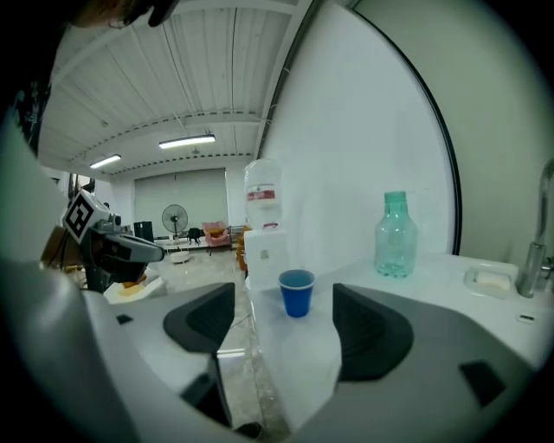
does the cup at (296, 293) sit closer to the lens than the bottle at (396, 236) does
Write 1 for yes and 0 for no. 1
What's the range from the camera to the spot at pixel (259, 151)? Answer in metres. around 3.43m
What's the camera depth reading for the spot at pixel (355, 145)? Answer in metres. around 0.54m
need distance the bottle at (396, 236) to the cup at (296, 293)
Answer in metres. around 0.31m
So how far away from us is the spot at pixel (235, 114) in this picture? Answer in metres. around 2.04m
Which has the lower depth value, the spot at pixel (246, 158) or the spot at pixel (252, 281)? the spot at pixel (252, 281)
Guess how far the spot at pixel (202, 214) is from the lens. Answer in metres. around 3.76m
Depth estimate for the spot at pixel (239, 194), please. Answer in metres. around 3.96m
